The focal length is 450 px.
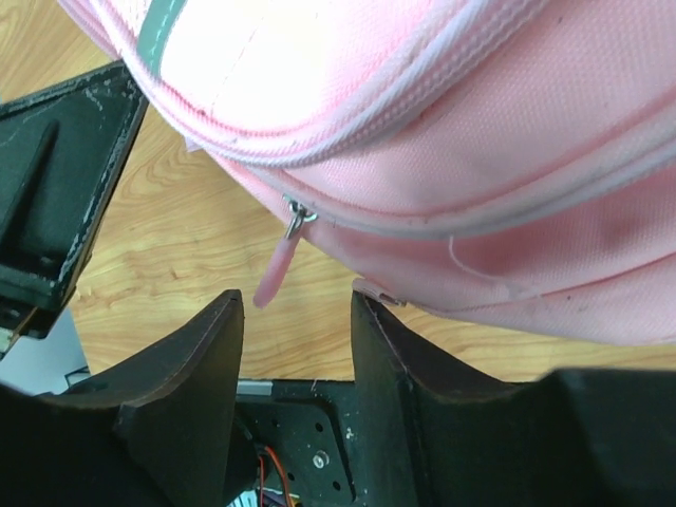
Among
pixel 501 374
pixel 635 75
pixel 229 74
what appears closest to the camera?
pixel 635 75

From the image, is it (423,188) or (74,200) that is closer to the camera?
(423,188)

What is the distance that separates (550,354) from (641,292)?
4.58 inches

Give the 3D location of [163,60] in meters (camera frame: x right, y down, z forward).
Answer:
(-0.039, -0.043, 0.097)

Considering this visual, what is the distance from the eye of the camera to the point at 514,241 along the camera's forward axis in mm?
104

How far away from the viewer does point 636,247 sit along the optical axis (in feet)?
0.315

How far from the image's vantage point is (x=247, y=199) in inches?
11.34

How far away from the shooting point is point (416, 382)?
3.04 inches

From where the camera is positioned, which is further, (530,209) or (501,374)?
(501,374)

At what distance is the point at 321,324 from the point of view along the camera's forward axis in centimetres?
27.8

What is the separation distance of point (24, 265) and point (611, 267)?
0.536 ft

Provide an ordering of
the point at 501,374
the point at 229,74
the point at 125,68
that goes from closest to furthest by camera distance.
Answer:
the point at 229,74
the point at 125,68
the point at 501,374

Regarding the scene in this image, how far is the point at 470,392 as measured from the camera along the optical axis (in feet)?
0.235

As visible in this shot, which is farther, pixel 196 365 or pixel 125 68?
pixel 125 68

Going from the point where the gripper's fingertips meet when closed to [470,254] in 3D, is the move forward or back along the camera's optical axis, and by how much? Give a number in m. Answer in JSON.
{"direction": "back", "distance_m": 0.039}

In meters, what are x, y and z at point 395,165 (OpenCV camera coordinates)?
(0.011, -0.017, 0.086)

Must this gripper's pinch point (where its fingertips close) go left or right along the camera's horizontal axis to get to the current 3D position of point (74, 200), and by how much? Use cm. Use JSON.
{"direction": "left", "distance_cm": 7.0}

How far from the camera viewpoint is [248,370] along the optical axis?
1.078 ft

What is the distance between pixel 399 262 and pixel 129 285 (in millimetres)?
347

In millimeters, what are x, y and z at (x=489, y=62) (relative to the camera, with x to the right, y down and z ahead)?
(22, -28, 69)

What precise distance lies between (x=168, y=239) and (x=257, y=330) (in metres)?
0.106

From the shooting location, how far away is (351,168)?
0.088m

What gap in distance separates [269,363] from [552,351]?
181 mm

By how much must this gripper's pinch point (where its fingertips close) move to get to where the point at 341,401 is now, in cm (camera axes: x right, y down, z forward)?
(2.1, 7.5, 13.4)

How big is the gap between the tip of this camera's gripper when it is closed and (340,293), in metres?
0.118

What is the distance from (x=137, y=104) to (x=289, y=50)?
0.314 feet

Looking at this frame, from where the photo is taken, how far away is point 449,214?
0.091 meters
